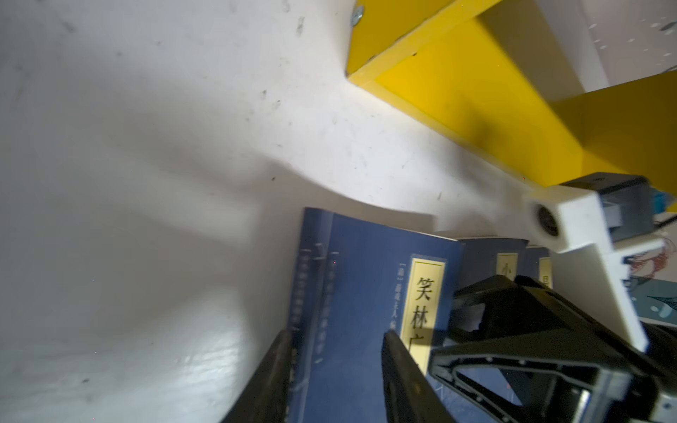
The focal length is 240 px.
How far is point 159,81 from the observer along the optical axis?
0.316 feet

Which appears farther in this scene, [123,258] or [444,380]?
[444,380]

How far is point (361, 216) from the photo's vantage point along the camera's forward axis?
156 millimetres

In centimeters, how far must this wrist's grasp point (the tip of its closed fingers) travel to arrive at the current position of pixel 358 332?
4.2

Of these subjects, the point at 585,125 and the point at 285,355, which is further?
the point at 585,125

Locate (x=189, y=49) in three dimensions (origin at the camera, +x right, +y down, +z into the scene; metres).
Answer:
(-0.063, -0.062, 0.101)

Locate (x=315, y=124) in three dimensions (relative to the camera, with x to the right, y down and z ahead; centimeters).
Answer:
(-1.3, -4.4, 13.5)

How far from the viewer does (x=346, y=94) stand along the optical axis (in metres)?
0.147

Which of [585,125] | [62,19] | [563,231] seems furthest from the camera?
[585,125]

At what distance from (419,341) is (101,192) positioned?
0.182 metres

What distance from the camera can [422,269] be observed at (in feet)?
0.517

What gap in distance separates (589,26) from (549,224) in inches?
24.76

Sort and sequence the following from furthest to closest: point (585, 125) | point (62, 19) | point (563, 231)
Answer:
point (585, 125)
point (563, 231)
point (62, 19)

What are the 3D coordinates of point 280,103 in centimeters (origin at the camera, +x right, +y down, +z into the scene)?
(-2.9, -5.0, 12.4)

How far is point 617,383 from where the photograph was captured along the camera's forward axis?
113mm

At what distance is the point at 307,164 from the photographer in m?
0.134

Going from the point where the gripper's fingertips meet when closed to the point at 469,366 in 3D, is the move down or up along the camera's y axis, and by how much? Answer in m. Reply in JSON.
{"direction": "down", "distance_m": 0.036}

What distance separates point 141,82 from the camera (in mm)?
93

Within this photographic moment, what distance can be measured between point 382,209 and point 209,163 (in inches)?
4.27

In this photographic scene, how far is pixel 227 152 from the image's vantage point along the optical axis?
0.364ft

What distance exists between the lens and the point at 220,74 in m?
0.108

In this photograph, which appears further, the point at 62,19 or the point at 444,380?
the point at 444,380

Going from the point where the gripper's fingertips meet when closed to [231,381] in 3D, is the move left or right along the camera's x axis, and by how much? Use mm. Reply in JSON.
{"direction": "left", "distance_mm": 51}

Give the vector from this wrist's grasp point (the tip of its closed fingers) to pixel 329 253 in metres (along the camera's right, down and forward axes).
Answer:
(-0.003, -0.029, 0.026)

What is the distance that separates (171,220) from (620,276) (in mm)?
224

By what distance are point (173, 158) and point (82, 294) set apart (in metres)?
0.056

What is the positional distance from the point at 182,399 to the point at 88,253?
2.76 inches
